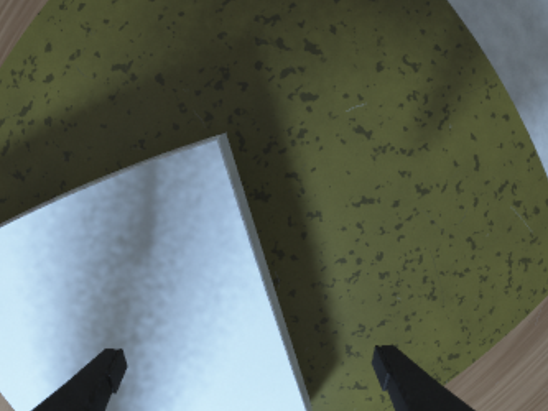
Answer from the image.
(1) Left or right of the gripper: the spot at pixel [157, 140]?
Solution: left
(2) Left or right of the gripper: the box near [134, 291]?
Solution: left
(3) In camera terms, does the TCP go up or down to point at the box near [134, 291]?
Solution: up
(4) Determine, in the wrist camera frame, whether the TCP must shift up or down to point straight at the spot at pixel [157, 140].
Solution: up
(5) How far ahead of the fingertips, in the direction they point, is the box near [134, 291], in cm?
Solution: 2.8
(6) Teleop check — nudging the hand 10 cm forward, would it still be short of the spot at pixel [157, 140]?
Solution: No.
